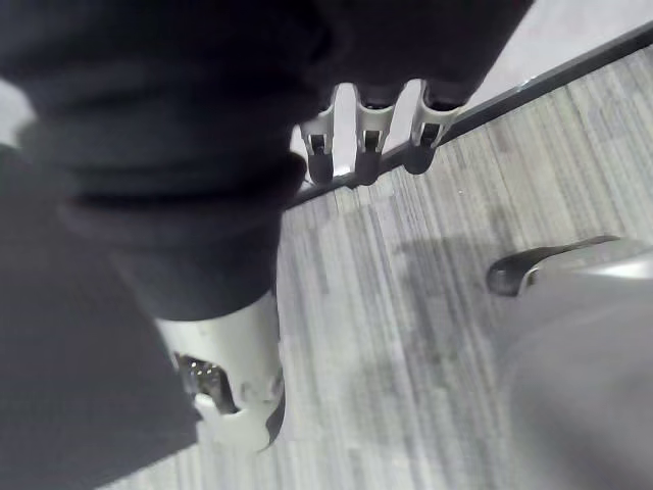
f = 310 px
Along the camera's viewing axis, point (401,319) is 63.5 cm out.
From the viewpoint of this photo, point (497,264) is 56.6 cm away.
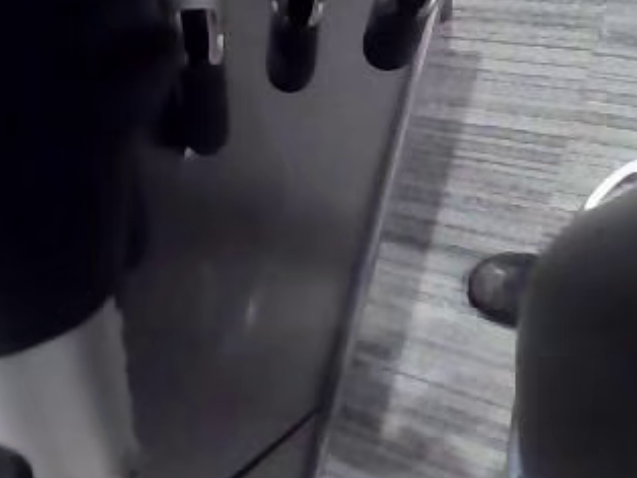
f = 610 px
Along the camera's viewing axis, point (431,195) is 64.4 cm out.
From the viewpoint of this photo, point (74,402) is 6.3 cm away.
